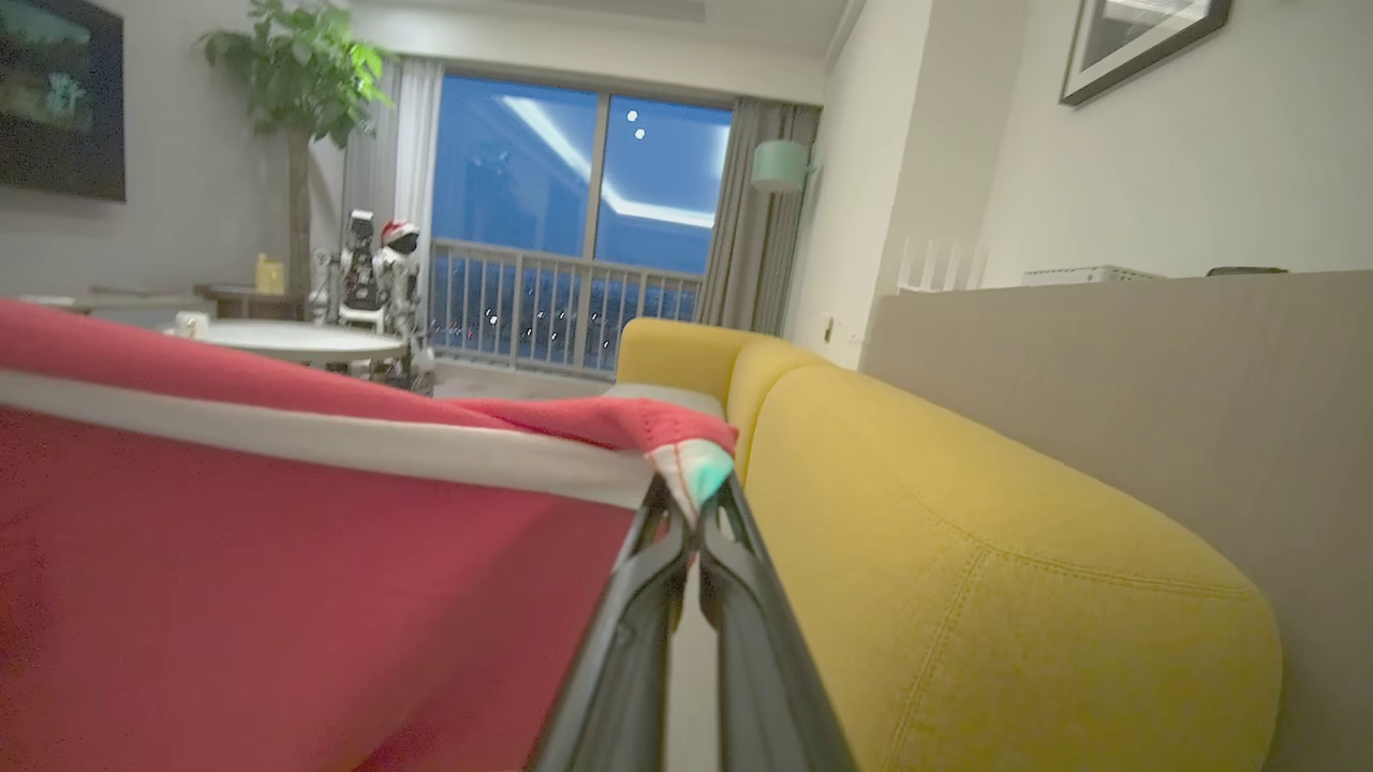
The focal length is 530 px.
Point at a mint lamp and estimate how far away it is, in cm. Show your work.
Pixel: (779, 165)
Edges: (752, 167), (810, 167)
Size in pixels = 810 - 752 = 58 px
Real size: about 30.9 cm
Distance = focal length * real size / size in pixels = 530 * 30.9 / 58 = 282.4 cm
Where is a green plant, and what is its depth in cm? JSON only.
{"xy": [294, 70], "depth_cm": 248.9}
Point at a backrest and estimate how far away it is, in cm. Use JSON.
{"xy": [966, 559], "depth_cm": 38.9}
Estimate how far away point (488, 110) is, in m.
3.541
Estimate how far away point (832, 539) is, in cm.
60.5
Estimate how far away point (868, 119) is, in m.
2.005
